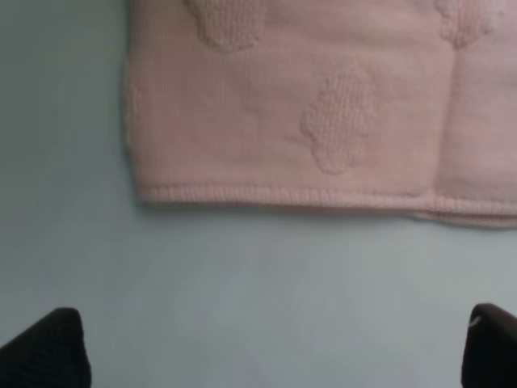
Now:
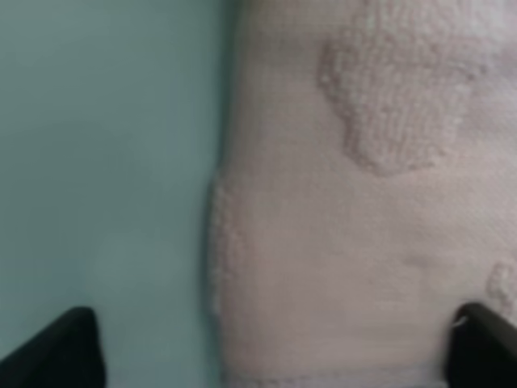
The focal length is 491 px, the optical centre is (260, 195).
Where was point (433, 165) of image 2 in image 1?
[253, 45]
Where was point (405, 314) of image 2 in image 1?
[247, 145]
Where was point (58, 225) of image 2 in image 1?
[33, 92]
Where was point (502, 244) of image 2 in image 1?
[302, 97]
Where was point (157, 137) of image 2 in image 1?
[89, 33]
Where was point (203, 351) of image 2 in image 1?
[126, 179]
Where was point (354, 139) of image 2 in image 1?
[202, 28]
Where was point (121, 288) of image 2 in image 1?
[73, 134]
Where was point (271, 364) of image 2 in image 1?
[163, 176]
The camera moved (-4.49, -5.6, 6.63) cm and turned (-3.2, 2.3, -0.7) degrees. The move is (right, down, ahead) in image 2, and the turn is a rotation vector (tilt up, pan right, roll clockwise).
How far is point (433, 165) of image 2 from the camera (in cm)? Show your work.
Same point in image 1: (253, 45)
Lens distortion: small
With the camera's turn undone = (253, 45) rotated by (3.2, -2.3, 0.7) degrees = (235, 14)
Shift in x = 235 - 433 = -198 px
Pixels from centre = 235 - 260 = -25 px
Depth = (focal length × move right - pixels from centre × move ahead) / shift = (491 × (-4.49) - (-25) × 6.63) / (-198) = (-2204.59 - (-165.75)) / (-198) = -2038.84 / (-198) = 10.3 cm
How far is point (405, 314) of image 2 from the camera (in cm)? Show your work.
Same point in image 1: (247, 145)
Lens distortion: small
With the camera's turn undone = (247, 145) rotated by (3.2, -2.3, 0.7) degrees = (228, 117)
Shift in y = 117 - 314 = -197 px
Pixels from centre = 117 - 195 = -78 px
Depth = (focal length × move down - pixels from centre × move ahead) / shift = (491 × (-5.6) - (-78) × 6.63) / (-197) = (-2749.6 - (-517.14)) / (-197) = -2232.46 / (-197) = 11.3 cm
